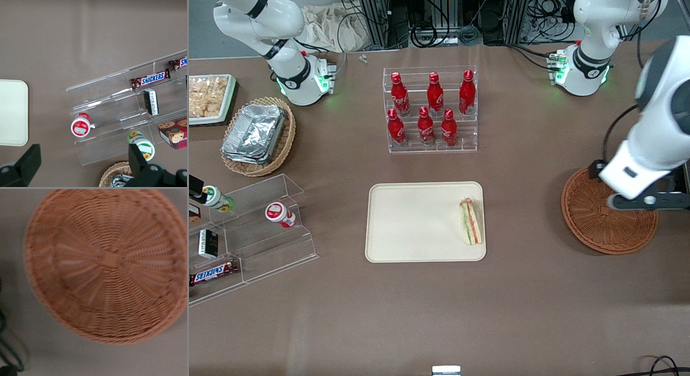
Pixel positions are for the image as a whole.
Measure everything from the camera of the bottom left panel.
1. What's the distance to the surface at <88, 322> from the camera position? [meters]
~0.562m
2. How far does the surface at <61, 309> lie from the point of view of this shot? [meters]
~0.558m
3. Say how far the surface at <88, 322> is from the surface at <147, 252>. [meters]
~0.174m
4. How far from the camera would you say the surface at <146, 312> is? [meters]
~0.531m
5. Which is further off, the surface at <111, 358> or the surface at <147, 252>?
The surface at <111, 358>
